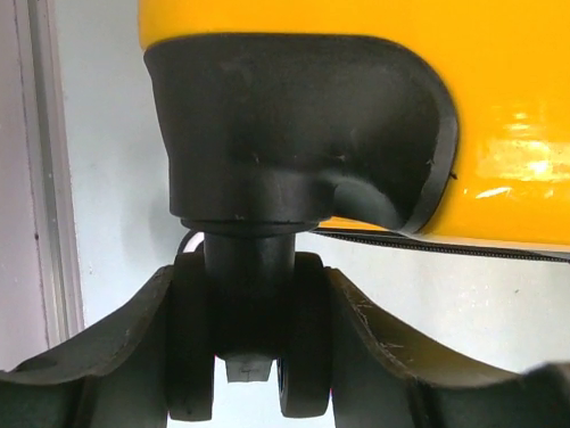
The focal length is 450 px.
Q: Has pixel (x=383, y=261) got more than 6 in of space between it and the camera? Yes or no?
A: yes
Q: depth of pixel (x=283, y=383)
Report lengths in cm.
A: 11.8 cm
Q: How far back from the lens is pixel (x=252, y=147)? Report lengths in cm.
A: 9.2 cm
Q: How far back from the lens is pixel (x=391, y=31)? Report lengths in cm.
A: 8.8 cm
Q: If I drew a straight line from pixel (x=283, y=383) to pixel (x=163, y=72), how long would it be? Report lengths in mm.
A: 83 mm
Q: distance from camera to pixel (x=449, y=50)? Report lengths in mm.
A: 89 mm
